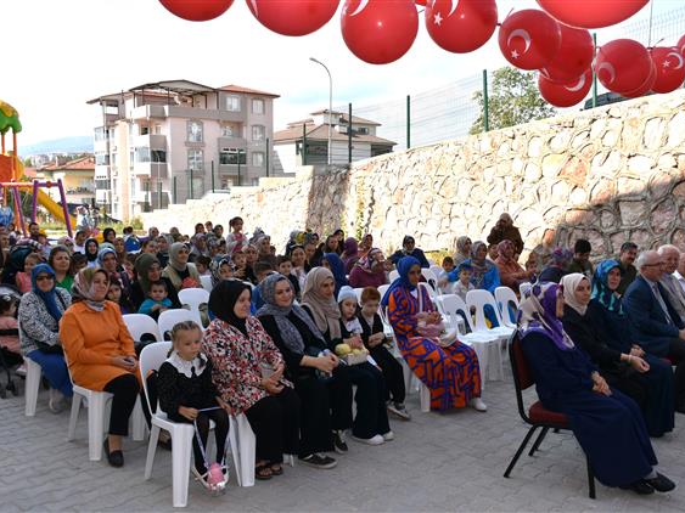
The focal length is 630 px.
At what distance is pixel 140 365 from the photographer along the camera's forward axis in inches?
162

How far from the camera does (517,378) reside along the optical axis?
4.00 meters

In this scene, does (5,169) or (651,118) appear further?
(5,169)

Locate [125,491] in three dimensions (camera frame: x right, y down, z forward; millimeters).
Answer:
(-1290, 1404, 3763)

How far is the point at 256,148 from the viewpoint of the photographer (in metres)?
45.9

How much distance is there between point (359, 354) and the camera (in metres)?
4.71

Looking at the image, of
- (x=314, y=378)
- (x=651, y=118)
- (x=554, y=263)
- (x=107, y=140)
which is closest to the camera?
(x=314, y=378)

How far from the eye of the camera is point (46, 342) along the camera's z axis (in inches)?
193

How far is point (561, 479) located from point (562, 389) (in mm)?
583

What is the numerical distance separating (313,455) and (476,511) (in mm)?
1176

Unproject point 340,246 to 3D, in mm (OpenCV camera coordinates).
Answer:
(-36, -157, 9526)

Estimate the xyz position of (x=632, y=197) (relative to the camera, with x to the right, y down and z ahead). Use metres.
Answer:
(4.04, -0.82, 8.67)

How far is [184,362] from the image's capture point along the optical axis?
381 centimetres

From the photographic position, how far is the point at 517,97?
17756 millimetres

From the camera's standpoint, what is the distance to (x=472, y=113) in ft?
40.5

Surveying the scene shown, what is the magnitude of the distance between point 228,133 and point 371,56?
47504 millimetres

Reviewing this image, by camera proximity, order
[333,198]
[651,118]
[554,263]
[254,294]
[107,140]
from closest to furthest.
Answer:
[254,294]
[554,263]
[651,118]
[333,198]
[107,140]

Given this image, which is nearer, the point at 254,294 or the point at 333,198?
the point at 254,294

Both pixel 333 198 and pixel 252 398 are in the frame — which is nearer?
pixel 252 398

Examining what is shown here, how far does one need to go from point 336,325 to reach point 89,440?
1923mm

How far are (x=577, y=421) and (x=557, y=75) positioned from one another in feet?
11.2

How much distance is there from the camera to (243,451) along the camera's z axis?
387 cm

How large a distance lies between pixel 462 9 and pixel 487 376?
3.47 m
